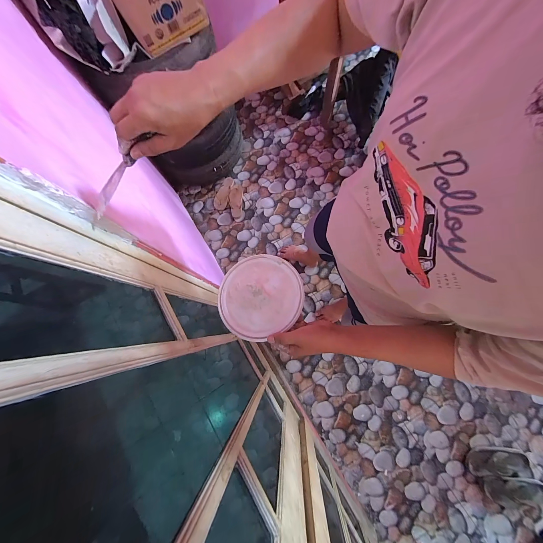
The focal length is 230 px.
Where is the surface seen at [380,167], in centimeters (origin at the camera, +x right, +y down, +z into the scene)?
(14.3, -13.8, 30.4)

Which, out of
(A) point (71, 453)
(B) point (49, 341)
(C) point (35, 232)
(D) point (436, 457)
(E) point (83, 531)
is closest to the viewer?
(C) point (35, 232)

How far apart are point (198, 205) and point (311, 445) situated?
58.64 inches

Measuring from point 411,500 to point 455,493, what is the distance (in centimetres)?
25.1

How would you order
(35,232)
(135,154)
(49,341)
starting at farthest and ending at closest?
(49,341), (135,154), (35,232)

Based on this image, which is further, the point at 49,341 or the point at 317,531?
the point at 49,341

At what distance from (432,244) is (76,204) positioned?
0.498 metres

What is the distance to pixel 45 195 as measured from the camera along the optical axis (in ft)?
1.056

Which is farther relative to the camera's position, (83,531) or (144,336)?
(144,336)

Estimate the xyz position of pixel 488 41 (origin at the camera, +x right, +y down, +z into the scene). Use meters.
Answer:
(0.165, -0.175, 0.176)

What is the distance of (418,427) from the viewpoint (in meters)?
1.246

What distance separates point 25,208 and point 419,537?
2.045 metres

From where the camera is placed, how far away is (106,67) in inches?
34.28

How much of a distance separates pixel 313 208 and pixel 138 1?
45.35 inches

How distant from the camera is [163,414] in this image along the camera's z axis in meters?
1.398

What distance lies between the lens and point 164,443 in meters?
1.261

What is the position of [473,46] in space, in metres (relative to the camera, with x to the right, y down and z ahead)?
(0.162, -0.180, 0.184)

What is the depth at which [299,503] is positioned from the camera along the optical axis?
0.535 metres

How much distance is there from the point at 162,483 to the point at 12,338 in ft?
3.673

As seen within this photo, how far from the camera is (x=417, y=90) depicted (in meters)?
0.230

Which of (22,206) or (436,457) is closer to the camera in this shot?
(22,206)

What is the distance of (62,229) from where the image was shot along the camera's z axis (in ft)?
1.056

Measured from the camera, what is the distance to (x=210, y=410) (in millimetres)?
1458
